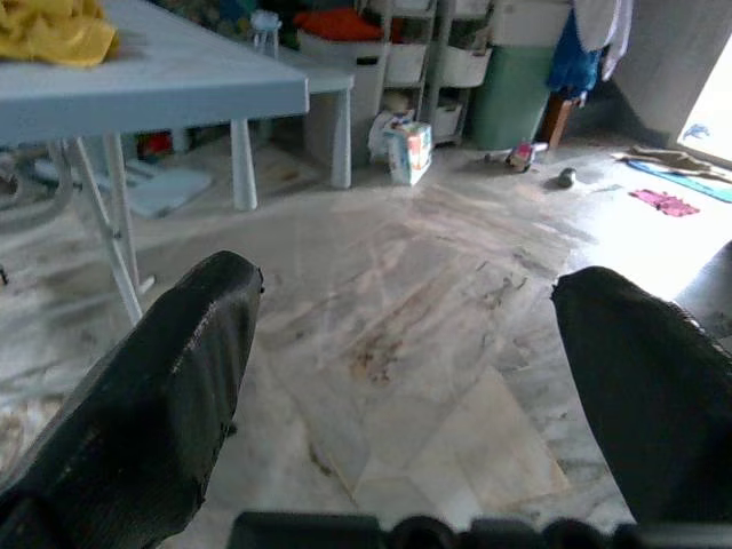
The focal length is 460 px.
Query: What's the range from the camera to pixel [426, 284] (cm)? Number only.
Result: 137.1
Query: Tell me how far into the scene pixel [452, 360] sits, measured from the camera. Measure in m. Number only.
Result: 1.135
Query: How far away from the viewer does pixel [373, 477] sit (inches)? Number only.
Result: 34.7
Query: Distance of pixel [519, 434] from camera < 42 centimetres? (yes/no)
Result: No.
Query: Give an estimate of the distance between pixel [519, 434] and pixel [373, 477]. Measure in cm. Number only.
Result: 33.2
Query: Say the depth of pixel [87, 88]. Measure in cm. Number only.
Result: 44.3
